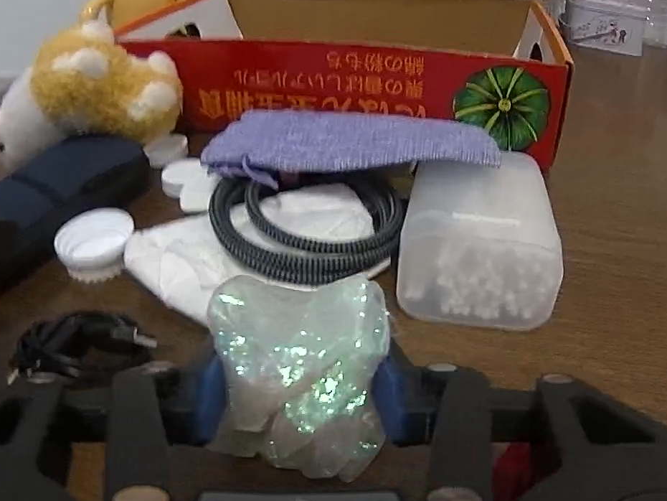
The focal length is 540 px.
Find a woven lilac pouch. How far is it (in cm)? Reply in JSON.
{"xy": [261, 145], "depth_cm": 26.2}
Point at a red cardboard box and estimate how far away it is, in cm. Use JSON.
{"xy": [484, 61], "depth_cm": 28.3}
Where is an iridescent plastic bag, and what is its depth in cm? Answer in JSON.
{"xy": [300, 356], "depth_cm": 12.3}
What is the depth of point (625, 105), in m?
0.41
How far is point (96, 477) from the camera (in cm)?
15.1
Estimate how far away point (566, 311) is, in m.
0.21
